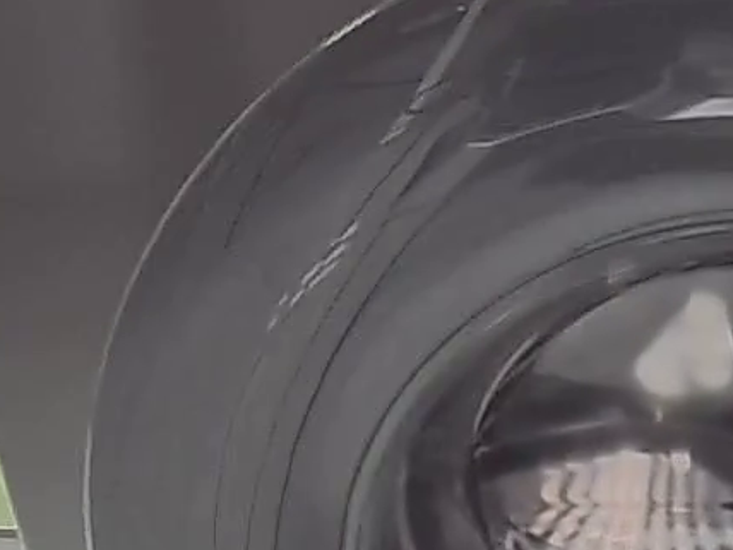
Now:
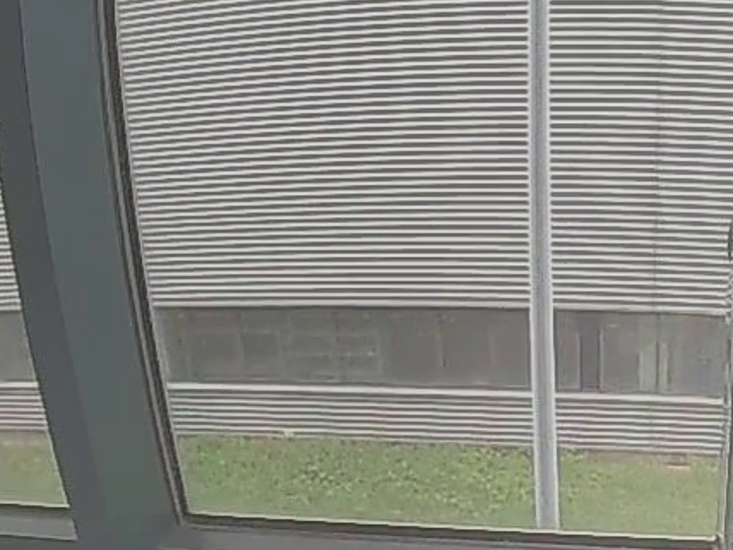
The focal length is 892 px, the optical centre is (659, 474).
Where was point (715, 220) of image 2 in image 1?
hidden
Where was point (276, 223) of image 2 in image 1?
hidden
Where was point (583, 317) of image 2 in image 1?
hidden
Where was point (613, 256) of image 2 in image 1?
hidden
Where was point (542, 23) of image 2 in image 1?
hidden
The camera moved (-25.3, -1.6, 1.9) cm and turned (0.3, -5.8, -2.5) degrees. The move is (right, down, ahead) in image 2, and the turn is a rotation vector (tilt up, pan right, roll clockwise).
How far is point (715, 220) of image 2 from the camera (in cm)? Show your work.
In image 1: hidden, so can't triangulate
Depth ≈ 99.2 cm
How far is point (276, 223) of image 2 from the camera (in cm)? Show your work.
In image 1: hidden, so can't triangulate
Depth ≈ 101.6 cm
